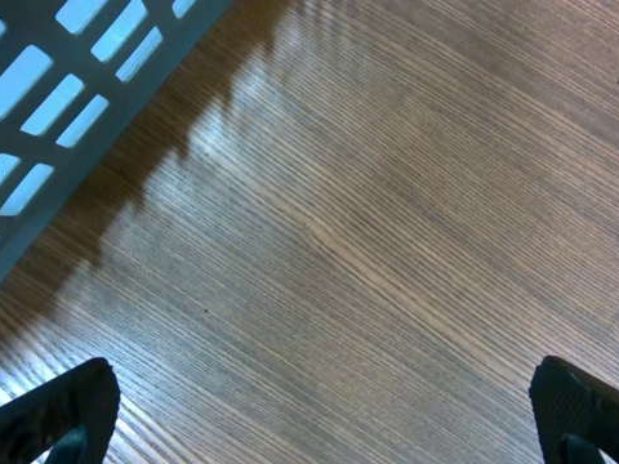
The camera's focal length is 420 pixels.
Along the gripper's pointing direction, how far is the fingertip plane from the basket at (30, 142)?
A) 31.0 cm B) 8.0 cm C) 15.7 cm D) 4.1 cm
B
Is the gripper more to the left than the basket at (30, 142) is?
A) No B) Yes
A
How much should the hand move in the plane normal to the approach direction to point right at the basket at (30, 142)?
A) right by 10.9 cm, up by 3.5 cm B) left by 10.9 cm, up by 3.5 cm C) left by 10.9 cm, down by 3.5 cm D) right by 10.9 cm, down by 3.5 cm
B
